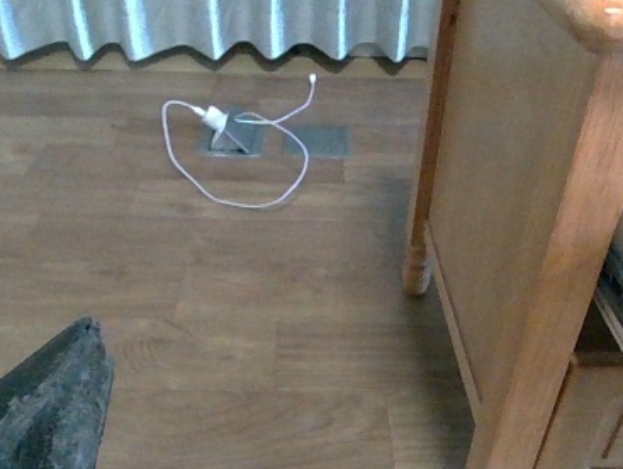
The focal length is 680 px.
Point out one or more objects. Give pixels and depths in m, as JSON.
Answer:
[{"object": "plug", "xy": [214, 118], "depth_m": 1.326}]

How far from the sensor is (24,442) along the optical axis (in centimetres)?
7.9

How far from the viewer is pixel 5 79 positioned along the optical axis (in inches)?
61.82

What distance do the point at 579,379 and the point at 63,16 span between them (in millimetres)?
1400

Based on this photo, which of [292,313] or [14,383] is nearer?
[14,383]

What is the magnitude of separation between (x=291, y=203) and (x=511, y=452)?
67.9 cm

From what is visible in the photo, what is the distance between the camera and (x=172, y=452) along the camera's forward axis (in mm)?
727

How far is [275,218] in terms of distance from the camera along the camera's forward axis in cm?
109.5

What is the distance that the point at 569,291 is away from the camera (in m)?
0.417

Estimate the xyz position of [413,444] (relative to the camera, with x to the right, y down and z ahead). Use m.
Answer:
(0.110, 0.226, 0.737)

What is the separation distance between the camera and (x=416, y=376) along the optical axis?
82.0cm

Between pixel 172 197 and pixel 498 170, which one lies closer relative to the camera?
pixel 498 170

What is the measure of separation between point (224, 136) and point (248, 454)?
744 mm

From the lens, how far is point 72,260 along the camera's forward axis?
1.000 meters

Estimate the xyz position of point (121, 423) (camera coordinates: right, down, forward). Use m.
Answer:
(-0.211, 0.209, 0.758)

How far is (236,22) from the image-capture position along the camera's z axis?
1565 mm

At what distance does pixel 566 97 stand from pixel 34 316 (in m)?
0.758

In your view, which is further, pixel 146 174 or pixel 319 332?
pixel 146 174
